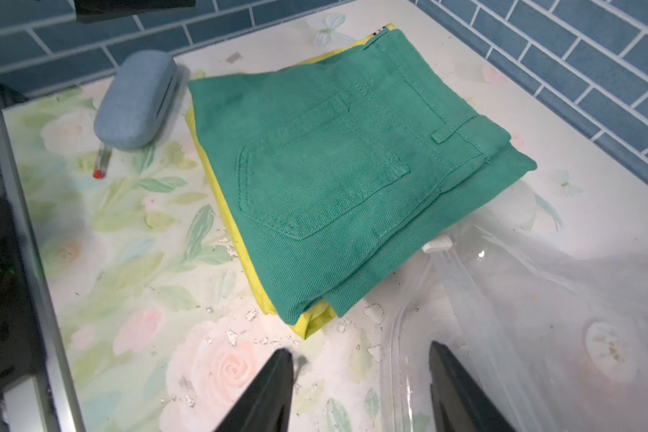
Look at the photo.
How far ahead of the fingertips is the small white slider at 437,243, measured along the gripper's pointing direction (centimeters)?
13.0 centimeters

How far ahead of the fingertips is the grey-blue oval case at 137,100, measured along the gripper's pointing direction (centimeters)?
28.6 centimeters

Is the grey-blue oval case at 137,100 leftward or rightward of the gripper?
Left

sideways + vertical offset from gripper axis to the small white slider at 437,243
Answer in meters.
0.072 meters right, then 0.042 meters down

